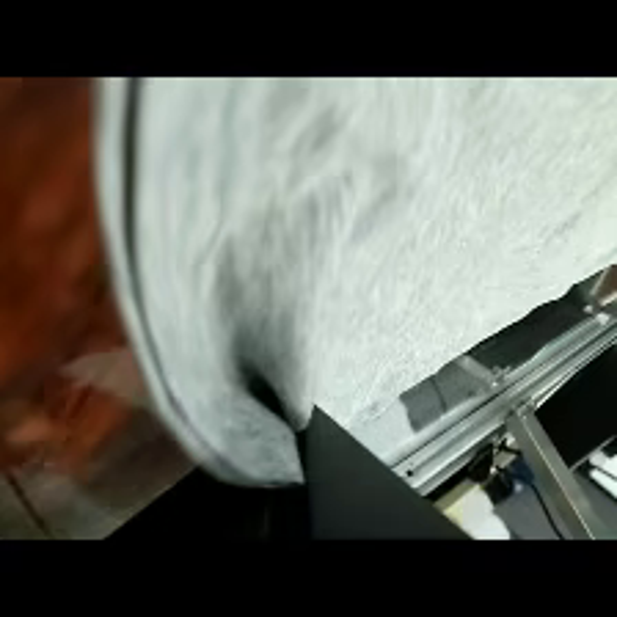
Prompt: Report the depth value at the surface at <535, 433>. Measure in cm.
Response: 60.4

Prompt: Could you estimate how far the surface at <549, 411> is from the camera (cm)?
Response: 69.6

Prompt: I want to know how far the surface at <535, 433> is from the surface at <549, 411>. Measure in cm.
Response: 10.4

